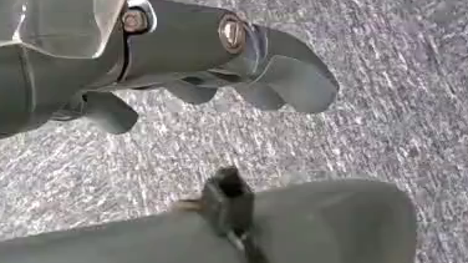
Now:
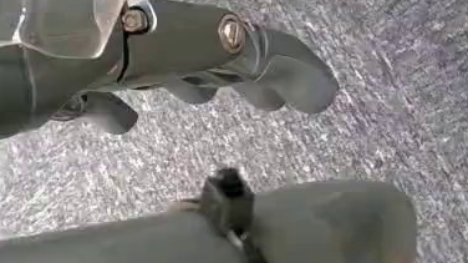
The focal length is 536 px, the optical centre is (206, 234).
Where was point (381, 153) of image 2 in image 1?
[417, 143]
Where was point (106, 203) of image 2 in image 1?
[125, 167]
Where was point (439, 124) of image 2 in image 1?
out of view
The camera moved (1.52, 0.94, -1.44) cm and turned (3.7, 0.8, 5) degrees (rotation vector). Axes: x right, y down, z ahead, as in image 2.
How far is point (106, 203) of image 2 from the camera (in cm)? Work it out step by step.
Match in image 1: (125, 167)
Lens distortion: small
Without the rotation = (125, 167) rotated by (-3.7, -0.8, -5) degrees = (114, 209)
Shift in x = 114 - 106 = 8 px, too small to triangulate
Depth ≈ 80.7 cm
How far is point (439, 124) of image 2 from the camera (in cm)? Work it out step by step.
Match in image 1: out of view, so can't triangulate
Depth ≈ 55.7 cm
